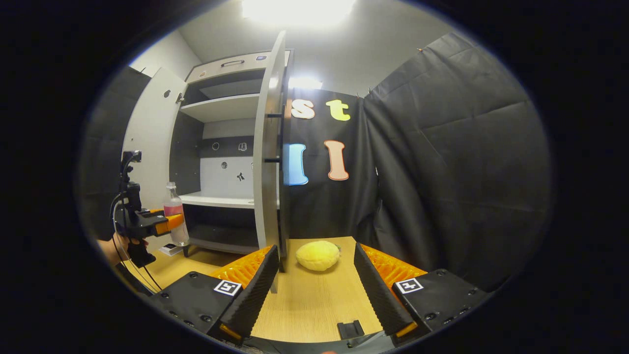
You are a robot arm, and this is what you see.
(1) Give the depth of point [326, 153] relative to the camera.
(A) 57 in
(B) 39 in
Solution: (B)
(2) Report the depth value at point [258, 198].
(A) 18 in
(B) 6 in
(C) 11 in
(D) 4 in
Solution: (C)
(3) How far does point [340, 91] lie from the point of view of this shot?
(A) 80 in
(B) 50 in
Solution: (B)
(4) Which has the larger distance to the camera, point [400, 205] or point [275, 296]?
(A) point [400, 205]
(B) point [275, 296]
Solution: (A)
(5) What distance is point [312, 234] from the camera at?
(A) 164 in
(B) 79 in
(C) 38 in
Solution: (C)
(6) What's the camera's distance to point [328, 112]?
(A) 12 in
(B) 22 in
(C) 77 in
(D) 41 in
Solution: (D)
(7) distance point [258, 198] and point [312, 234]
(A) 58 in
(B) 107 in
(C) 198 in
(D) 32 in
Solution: (D)
